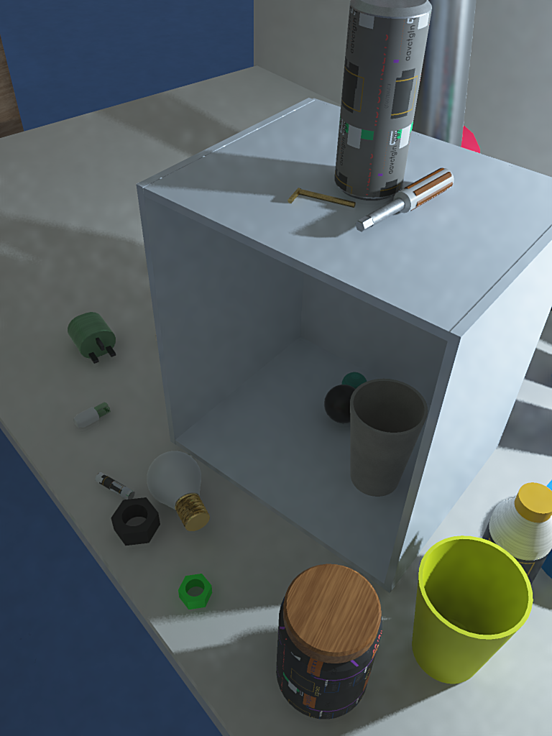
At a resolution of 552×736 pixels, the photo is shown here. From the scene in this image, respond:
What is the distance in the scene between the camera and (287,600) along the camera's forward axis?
48.1 centimetres

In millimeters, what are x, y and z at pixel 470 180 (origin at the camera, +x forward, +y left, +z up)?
(538, -155, 149)

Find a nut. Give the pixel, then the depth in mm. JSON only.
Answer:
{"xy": [192, 583], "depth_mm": 606}

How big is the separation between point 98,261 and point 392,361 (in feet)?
1.518

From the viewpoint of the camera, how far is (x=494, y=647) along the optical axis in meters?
0.488

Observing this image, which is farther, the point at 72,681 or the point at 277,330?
the point at 72,681

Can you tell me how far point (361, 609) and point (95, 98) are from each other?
3.071 m

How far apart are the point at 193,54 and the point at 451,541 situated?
350.8cm

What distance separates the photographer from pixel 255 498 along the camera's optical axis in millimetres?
680

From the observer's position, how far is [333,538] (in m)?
0.642

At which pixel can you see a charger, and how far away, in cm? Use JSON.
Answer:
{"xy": [92, 336], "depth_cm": 80.3}

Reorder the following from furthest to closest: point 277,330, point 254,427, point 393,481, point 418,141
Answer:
1. point 277,330
2. point 254,427
3. point 393,481
4. point 418,141

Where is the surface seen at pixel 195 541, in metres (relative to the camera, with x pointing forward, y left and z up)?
(0.645, 0.077, -0.166)

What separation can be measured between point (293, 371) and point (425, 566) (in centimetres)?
33.7

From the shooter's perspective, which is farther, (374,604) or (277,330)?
(277,330)

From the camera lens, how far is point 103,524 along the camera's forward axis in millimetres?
657

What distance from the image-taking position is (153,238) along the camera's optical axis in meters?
0.555

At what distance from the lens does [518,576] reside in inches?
20.11

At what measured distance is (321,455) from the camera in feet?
2.346
